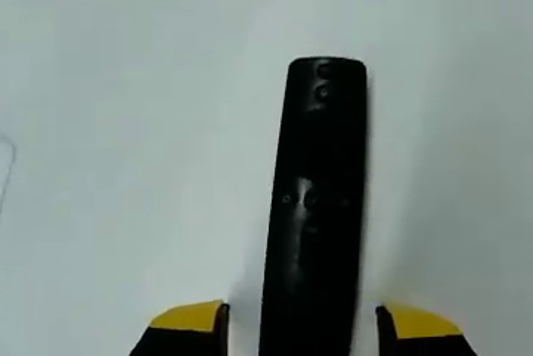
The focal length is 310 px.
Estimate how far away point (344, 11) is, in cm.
16.4
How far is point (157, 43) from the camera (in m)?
0.17
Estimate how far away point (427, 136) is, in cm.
14.0
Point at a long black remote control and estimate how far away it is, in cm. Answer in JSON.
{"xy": [313, 245], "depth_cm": 11.0}
